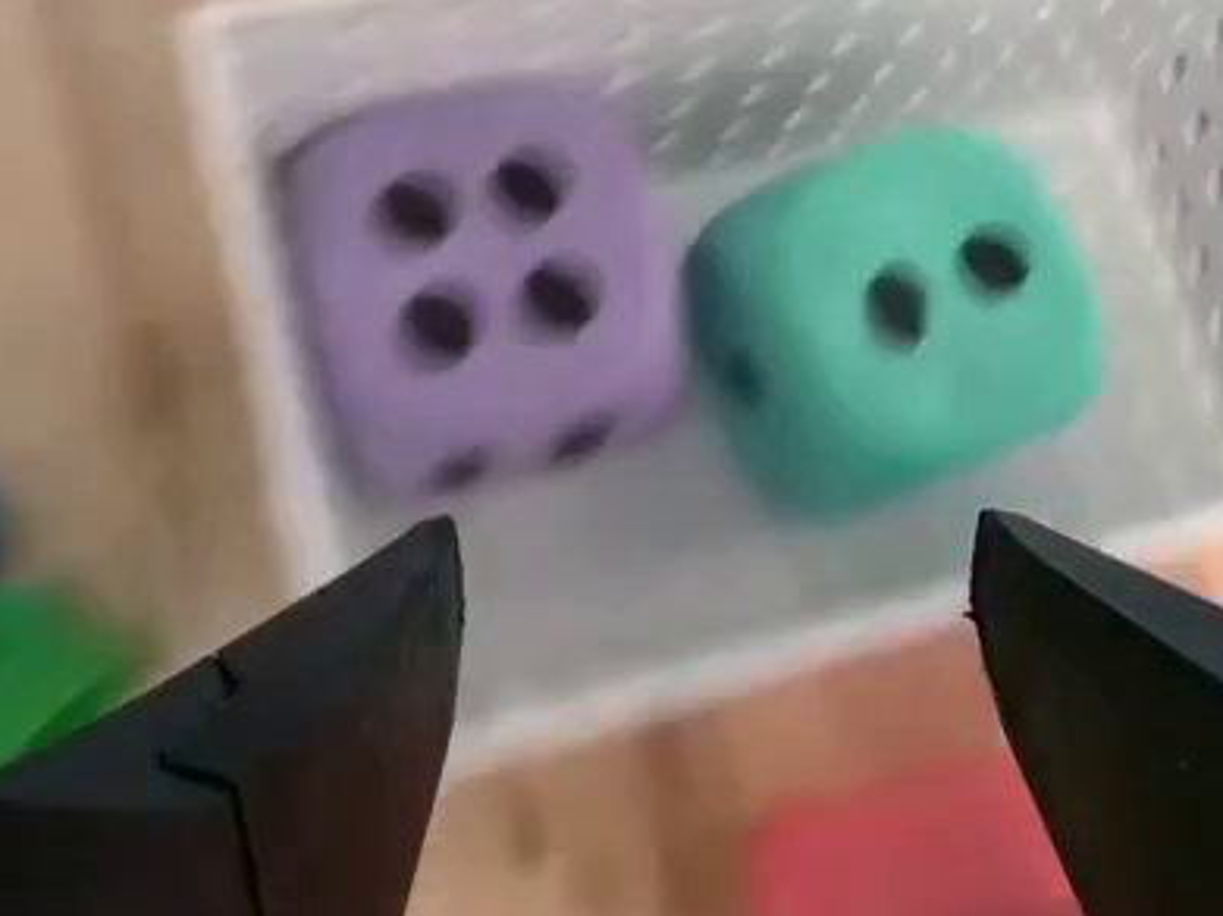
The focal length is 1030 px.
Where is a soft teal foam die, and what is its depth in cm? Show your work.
Position in the image: (889, 293)
Edge pixels: (833, 157), (950, 471)
Span in pixels = sqrt((950 - 833)^2 + (471 - 157)^2) = 335 px
Actual span ≈ 7.7 cm
Distance from the camera = focal length * actual span / span in pixels = 1030 * 7.7 / 335 = 23.7 cm
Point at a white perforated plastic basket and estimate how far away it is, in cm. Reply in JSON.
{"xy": [1218, 26], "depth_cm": 30.1}
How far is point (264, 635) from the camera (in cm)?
7.7
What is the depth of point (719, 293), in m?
0.250
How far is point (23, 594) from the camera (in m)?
0.249
